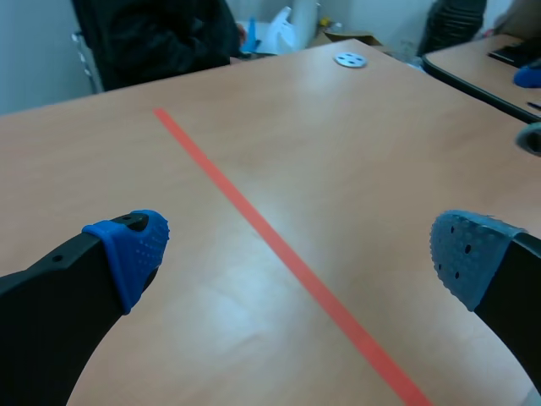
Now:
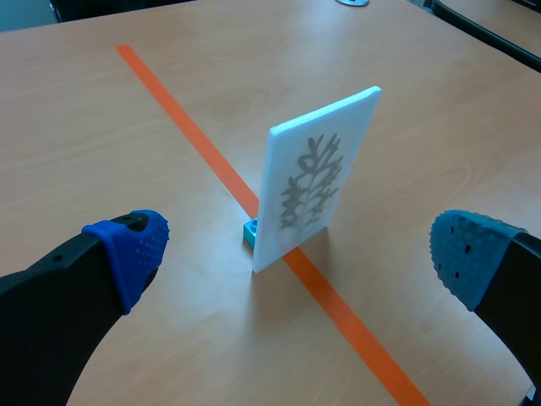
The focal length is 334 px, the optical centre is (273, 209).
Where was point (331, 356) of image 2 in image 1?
[351, 372]
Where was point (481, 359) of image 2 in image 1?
[481, 373]
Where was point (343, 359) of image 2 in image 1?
[361, 374]
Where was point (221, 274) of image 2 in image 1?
[253, 303]
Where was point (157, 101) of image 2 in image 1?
[190, 156]
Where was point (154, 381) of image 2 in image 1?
[202, 395]
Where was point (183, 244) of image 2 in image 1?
[219, 277]
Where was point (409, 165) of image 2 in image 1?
[409, 205]
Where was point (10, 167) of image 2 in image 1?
[72, 215]
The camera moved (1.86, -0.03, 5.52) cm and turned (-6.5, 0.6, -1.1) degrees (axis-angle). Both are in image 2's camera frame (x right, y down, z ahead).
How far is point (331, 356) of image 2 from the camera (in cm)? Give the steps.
Same point in image 1: (351, 372)
Lens distortion: small
With the camera's turn undone = (351, 372) rotated by (6.5, -0.6, 1.1) degrees = (341, 328)
Disparity in y = 328 - 356 = -28 px
Pixels from centre = 328 - 209 = 119 px
Depth = (focal length × move down - pixels from centre × move ahead) / disparity = (334 × (-0.03) - 119 × 5.52) / (-28) = (-10.02 - 656.88) / (-28) = -666.9 / (-28) = 23.8 cm
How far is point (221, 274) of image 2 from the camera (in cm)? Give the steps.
Same point in image 1: (253, 303)
Lens distortion: small
With the camera's turn undone = (253, 303) rotated by (6.5, -0.6, 1.1) degrees = (249, 263)
Disparity in x = 249 - 221 = 28 px
Pixels from centre = 249 - 273 = -24 px
Depth = (focal length × move right - pixels from centre × move ahead) / disparity = (334 × 1.86 - (-24) × 5.52) / 28 = (621.24 - (-132.48)) / 28 = 753.72 / 28 = 26.9 cm
